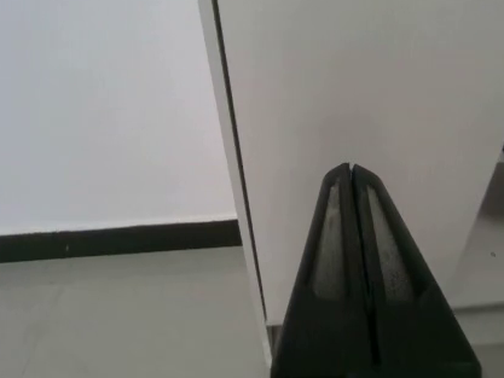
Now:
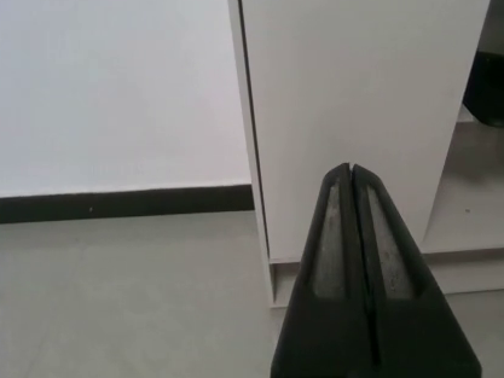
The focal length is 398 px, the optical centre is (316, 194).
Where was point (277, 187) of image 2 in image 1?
[269, 252]
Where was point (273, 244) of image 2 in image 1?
[267, 311]
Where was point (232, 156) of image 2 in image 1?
[217, 188]
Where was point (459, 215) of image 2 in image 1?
[484, 261]
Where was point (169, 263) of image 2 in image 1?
[152, 313]
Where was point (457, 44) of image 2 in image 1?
[500, 81]
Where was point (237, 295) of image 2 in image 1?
[228, 352]
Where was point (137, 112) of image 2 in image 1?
[111, 144]
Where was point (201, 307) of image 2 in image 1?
[186, 368]
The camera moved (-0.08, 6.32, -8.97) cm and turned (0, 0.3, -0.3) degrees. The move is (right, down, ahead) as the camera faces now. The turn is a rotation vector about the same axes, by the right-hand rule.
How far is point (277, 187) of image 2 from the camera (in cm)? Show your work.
Same point in image 1: (269, 252)
Lens distortion: small
Corrected for the turn = (269, 252) rotated by (0, -0.3, 0.3) degrees = (267, 252)
Shift in y = 252 − 187 = 65 px
Pixels from centre = 252 − 194 = 58 px
Depth = (focal length × move down − pixels from centre × move ahead) ÷ shift = (398 × 6.32 − 58 × (-8.97)) ÷ 65 = (2515.36 − (-520.26)) ÷ 65 = 3035.62 ÷ 65 = 46.7 cm
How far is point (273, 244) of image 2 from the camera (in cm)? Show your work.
Same point in image 1: (267, 311)
Lens distortion: small
Corrected for the turn = (267, 311) rotated by (0, -0.3, 0.3) degrees = (264, 311)
Shift in y = 311 − 244 = 67 px
Pixels from centre = 311 − 194 = 117 px
Depth = (focal length × move down − pixels from centre × move ahead) ÷ shift = (398 × 6.32 − 117 × (-8.97)) ÷ 67 = (2515.36 − (-1049.49)) ÷ 67 = 3564.85 ÷ 67 = 53.2 cm
